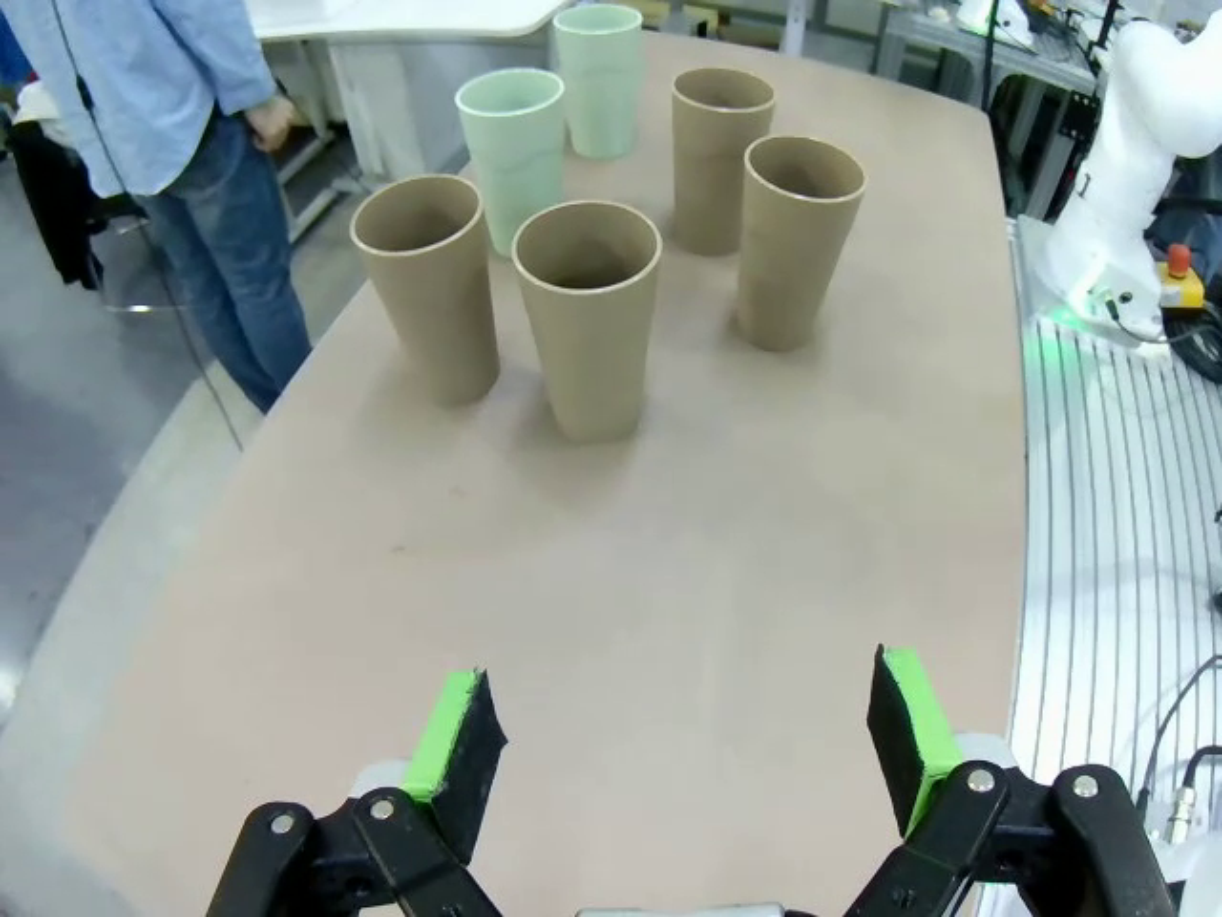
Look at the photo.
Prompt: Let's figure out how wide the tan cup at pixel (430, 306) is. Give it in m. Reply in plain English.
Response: To grasp the tan cup at pixel (430, 306), the gripper must open about 0.072m.

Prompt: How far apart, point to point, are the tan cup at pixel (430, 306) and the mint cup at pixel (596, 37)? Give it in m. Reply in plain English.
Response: The actual distance between the tan cup at pixel (430, 306) and the mint cup at pixel (596, 37) is close to 0.358m.

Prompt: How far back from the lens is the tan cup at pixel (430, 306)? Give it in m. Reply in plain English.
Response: The tan cup at pixel (430, 306) has a depth from the camera of 0.432m.

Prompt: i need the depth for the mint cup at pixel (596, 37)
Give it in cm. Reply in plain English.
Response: The mint cup at pixel (596, 37) lies at roughly 57.8cm from the camera.

